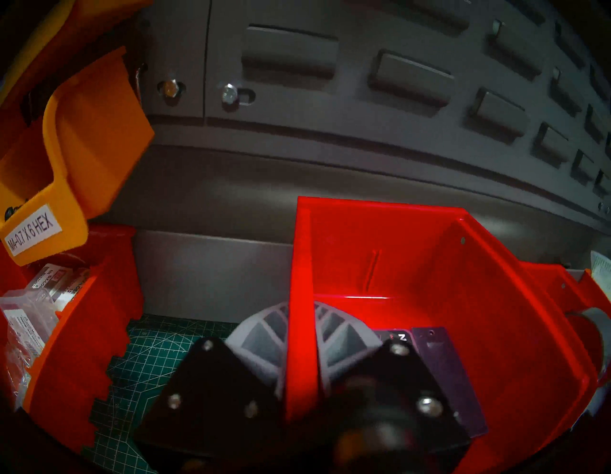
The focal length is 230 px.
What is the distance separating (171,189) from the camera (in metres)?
0.180

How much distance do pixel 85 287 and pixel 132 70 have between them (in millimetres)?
122

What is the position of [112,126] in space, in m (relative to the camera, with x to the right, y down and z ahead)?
(-0.084, -0.049, 0.086)

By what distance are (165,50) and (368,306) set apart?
8.31 inches

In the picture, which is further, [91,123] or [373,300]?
[373,300]

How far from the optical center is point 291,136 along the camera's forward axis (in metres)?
0.142

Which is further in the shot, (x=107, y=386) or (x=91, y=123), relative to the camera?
(x=107, y=386)

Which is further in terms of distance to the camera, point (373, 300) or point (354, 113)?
point (373, 300)

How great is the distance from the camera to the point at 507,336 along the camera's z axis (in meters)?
0.097

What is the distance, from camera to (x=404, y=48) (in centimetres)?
11.0

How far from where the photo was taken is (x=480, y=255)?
0.406 feet

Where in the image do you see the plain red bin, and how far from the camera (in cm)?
(429, 297), 16.7 cm

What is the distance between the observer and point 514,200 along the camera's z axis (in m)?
0.175

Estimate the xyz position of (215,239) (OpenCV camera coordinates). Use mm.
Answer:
(-54, 1, 137)

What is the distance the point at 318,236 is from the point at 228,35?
5.01 inches

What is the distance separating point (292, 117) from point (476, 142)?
0.125m

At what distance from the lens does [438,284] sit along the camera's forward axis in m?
0.160

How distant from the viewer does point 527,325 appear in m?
0.087
